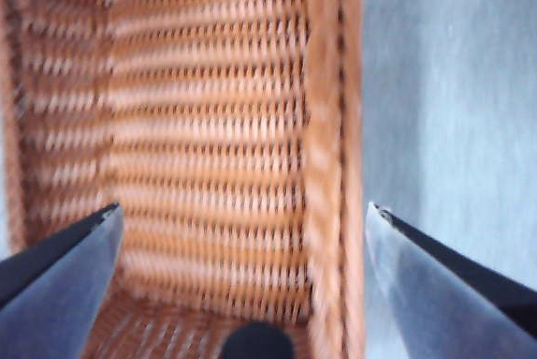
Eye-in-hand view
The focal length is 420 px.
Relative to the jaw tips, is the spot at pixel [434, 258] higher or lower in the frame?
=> Lower.
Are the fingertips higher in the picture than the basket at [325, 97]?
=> No.
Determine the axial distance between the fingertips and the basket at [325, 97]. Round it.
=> ~0.05 m.
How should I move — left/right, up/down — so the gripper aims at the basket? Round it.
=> Right by 0.03 m and up by 0.02 m.
